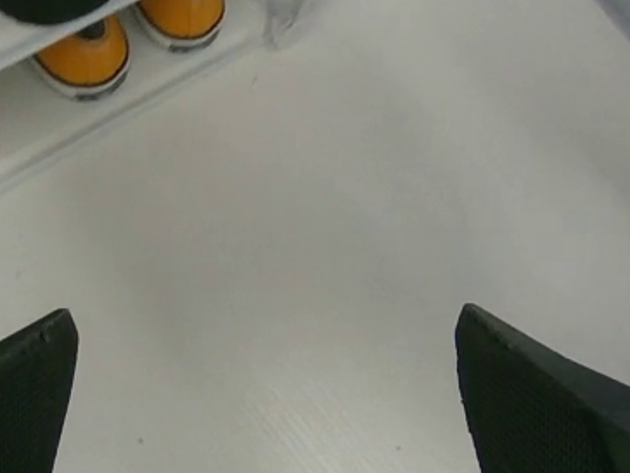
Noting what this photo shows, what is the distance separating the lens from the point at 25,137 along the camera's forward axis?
0.45 m

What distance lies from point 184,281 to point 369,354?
0.14 meters

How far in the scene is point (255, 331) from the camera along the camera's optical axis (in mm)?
471

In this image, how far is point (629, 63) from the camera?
2.096 ft

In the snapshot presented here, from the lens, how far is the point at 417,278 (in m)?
0.52

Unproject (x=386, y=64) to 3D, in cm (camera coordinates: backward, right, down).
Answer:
(-56.6, 5.8, -14.1)

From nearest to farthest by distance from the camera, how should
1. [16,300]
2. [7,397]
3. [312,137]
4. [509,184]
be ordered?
1. [7,397]
2. [16,300]
3. [312,137]
4. [509,184]

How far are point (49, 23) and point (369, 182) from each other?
273 millimetres

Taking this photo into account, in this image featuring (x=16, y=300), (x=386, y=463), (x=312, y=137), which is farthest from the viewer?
(x=312, y=137)

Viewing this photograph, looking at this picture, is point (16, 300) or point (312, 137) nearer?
point (16, 300)

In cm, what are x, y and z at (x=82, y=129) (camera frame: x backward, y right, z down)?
(-46.8, -16.4, -7.6)

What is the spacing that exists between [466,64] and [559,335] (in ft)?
0.77

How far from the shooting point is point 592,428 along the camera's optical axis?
87mm

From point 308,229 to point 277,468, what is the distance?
170 millimetres

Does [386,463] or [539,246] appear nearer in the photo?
[386,463]

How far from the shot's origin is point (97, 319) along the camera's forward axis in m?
0.44

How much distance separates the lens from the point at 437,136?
0.56 m

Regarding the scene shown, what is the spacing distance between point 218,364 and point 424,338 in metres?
0.15

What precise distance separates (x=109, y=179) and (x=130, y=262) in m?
0.06

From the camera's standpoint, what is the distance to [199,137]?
0.50 meters

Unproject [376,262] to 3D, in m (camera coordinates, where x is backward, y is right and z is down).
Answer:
(-0.512, 0.045, 0.019)

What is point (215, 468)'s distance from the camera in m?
0.44

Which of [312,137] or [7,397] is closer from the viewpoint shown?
[7,397]
